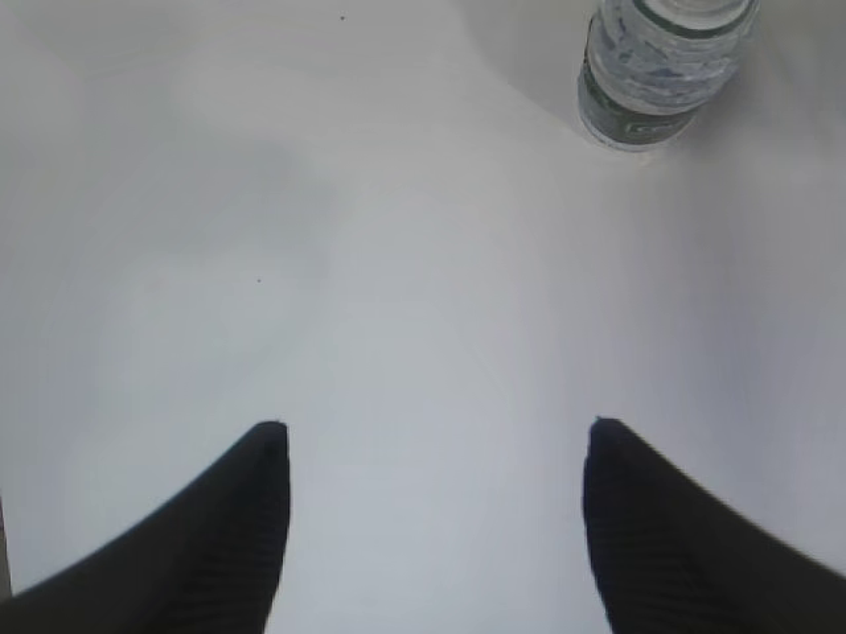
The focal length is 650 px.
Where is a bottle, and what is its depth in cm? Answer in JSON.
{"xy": [658, 56], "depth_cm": 23.1}
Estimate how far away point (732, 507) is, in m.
0.344
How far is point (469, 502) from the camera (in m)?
0.370
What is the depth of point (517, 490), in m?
0.365
